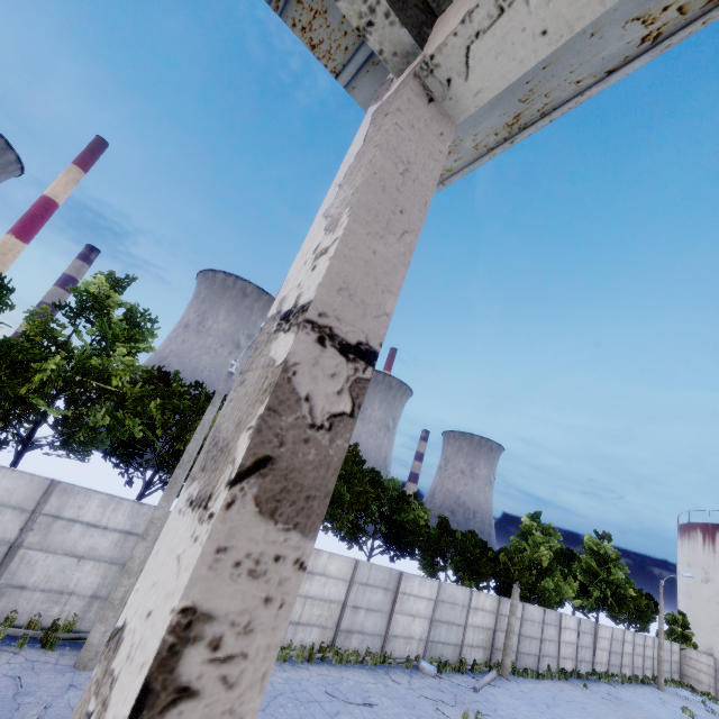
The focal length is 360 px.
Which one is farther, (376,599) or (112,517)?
(376,599)

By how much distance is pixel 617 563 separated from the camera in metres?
36.6

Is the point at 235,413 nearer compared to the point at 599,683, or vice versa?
the point at 235,413

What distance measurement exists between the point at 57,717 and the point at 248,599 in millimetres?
11387

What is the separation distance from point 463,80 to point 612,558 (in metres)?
48.6

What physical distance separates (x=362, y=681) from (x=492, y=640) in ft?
39.2

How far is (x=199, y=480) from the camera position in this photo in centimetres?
109

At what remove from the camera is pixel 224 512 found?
2.89ft

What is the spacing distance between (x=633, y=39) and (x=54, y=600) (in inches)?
618

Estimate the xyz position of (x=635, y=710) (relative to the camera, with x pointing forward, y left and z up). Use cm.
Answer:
(2322, -1781, -2267)

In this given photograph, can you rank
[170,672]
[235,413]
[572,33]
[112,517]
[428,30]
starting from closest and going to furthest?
[170,672] → [235,413] → [572,33] → [428,30] → [112,517]

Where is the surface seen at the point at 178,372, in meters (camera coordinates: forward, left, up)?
(19.77, 9.98, -0.71)

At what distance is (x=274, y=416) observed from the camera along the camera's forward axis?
0.99 metres

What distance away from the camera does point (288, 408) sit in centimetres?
101

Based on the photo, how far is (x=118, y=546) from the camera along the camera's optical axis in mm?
11383

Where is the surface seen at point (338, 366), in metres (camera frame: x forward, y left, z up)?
(1.13, 0.07, -0.02)

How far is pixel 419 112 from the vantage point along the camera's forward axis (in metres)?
1.52

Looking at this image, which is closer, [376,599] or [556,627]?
[376,599]

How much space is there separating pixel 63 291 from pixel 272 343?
99453 mm

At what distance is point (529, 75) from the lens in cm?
176

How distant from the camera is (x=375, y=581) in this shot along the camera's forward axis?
17.1 m

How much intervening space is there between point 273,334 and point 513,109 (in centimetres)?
180

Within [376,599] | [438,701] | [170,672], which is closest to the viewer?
[170,672]
